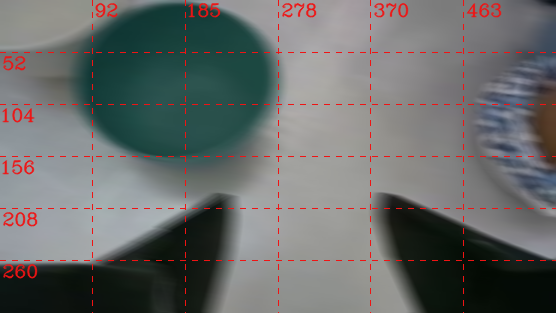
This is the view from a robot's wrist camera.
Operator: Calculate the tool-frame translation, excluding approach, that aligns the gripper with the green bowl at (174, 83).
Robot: Left: 4.4 inches, then up: 1.3 inches
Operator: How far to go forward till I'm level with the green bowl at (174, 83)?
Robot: 7.1 inches
